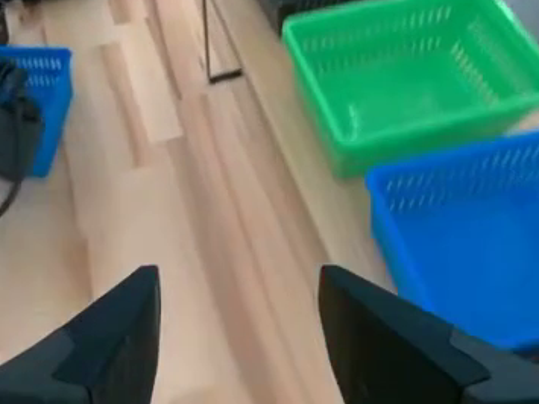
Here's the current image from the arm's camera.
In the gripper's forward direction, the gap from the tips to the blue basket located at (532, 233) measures 19 centimeters.
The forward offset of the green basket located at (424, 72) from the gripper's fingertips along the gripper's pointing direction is 31 centimeters.
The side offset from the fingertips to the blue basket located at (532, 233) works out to 20 centimeters right.
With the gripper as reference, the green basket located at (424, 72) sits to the right.
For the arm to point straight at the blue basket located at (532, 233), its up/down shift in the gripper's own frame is 7 centimeters down.
